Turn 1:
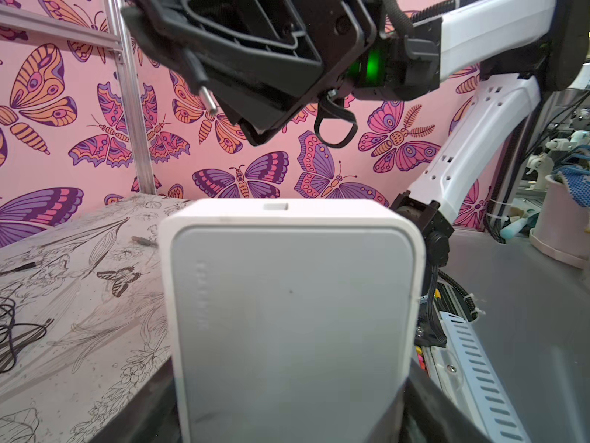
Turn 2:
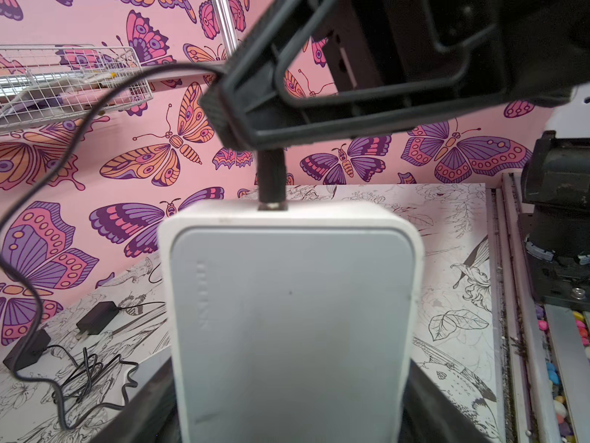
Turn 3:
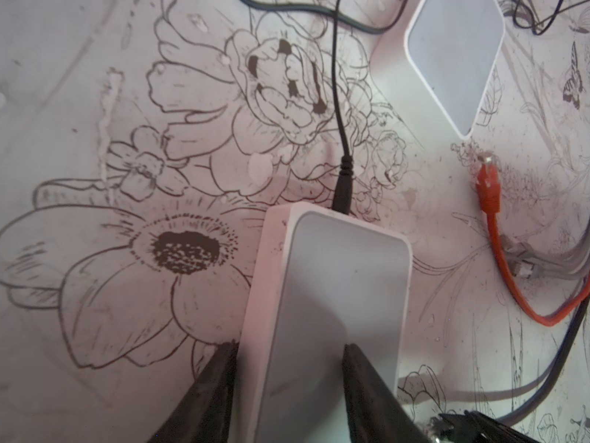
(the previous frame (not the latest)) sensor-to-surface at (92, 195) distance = 21.7 inches
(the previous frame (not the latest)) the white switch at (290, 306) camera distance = 2.7 inches
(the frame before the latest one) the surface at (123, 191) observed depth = 23.7 inches
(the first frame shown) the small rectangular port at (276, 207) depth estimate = 2.7 inches
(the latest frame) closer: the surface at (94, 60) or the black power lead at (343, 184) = the surface at (94, 60)
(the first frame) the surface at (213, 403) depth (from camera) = 3.0 inches
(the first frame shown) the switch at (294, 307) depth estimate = 2.7 inches
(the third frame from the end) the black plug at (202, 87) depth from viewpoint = 3.6 inches
